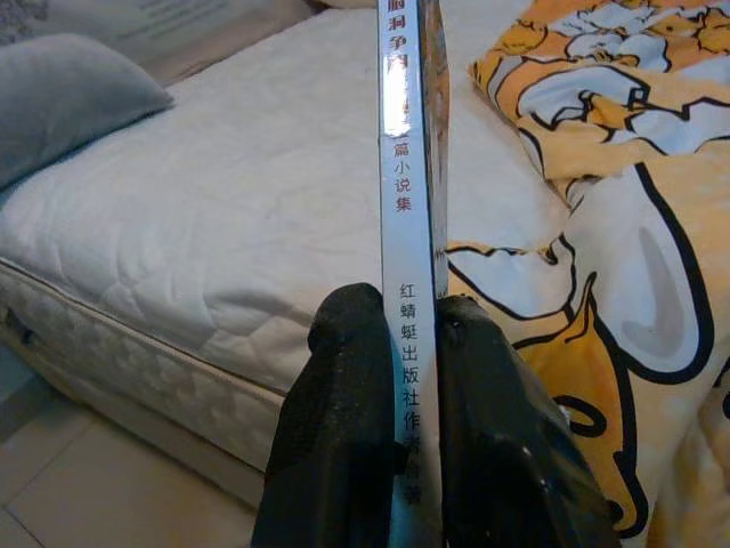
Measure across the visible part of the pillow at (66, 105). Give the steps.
True size ≈ 19.6 cm
Opposite edges: (34, 39), (85, 142)
Size in the image = √((85 − 34)² + (142 − 39)²) = 115 px
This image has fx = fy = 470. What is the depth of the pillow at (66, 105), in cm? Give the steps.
Depth = focal length × true size / size in the image = 470 × 19.6 / 115 = 80.1 cm
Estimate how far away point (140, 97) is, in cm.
88.5
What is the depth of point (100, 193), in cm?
69.2
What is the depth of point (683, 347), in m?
0.227
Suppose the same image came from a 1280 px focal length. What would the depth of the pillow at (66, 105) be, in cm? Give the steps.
Depth = focal length × true size / size in the image = 1280 × 19.6 / 115 = 218.2 cm
